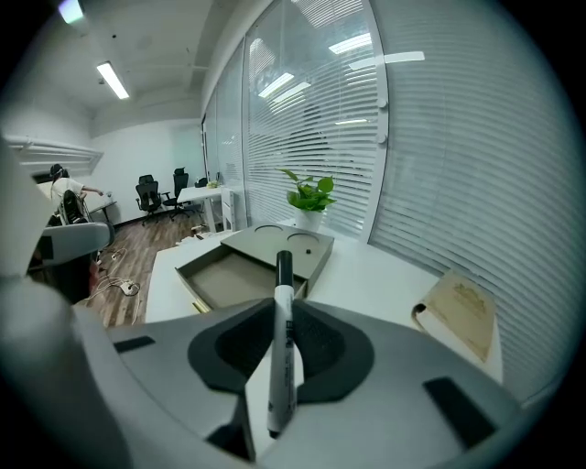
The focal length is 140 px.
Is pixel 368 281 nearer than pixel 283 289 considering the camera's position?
No

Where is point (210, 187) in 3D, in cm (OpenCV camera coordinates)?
(-102.0, -63.0, 168.4)

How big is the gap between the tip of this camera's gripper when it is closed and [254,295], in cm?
15.7

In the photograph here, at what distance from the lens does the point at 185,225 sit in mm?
2467

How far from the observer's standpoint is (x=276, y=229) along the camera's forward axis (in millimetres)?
405

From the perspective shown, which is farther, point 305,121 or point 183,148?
point 183,148

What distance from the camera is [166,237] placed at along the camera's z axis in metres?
2.018

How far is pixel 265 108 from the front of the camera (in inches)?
27.05

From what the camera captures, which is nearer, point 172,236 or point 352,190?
point 352,190

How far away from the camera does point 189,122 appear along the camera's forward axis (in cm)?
248.3

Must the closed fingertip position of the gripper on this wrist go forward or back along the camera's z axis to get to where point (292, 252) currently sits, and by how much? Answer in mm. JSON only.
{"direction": "forward", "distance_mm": 189}

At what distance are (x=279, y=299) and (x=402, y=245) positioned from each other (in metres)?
0.436

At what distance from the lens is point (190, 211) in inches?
126.57

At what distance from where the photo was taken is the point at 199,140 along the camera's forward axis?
2.821 m

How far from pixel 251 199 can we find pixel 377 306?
46.04 inches

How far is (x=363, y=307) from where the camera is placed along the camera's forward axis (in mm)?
217

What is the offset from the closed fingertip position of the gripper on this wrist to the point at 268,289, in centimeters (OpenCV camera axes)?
(-2.6, 5.6, 14.9)

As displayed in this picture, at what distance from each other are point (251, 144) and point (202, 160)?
312.3cm

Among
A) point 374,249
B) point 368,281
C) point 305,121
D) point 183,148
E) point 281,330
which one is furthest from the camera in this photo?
point 183,148

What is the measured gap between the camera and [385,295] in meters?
0.236

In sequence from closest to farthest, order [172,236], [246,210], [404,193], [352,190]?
[404,193], [352,190], [246,210], [172,236]

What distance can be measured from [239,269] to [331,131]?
0.556 meters

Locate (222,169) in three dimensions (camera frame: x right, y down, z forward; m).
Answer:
(-0.895, -0.915, 1.745)

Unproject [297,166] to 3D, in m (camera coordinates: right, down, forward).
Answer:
(0.056, -0.330, 0.632)

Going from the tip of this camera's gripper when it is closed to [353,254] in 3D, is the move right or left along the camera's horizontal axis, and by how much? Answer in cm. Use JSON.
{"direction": "right", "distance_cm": 20.6}

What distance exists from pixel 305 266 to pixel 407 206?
0.347m

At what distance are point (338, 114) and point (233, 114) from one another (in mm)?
1227
